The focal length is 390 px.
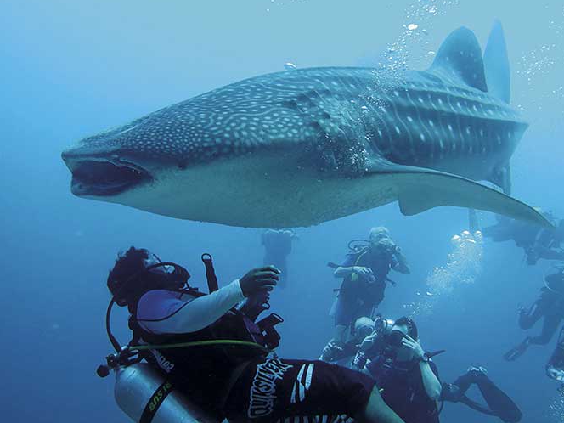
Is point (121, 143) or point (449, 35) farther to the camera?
point (449, 35)

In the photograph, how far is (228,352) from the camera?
6.93 ft

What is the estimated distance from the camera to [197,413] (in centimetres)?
200

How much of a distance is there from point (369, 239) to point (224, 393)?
24.9ft

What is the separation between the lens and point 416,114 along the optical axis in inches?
128

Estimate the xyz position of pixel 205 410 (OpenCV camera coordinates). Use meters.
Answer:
(-0.41, 1.07, 2.06)

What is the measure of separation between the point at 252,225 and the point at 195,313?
0.84m

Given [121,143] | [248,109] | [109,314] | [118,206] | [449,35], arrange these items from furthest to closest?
[118,206], [449,35], [109,314], [248,109], [121,143]

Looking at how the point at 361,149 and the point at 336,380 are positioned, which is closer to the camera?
the point at 336,380

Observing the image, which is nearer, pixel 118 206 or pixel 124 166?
pixel 124 166

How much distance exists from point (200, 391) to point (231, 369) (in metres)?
0.23

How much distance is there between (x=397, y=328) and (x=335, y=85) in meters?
3.52

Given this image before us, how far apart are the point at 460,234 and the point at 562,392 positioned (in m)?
67.6

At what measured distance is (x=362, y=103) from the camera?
293 cm

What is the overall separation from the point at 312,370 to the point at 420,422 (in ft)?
13.2

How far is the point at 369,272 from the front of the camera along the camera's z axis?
783 centimetres

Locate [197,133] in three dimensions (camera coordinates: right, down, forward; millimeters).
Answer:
(-453, -416, 2065)

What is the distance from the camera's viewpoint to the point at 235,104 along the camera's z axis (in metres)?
2.43

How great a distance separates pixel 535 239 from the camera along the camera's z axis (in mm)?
13855

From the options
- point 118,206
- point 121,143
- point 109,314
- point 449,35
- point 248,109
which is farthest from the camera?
point 118,206

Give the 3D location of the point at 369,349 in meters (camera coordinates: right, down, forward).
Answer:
(1.30, 2.06, 5.84)

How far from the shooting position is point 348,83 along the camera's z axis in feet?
10.0

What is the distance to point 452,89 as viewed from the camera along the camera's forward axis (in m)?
3.90
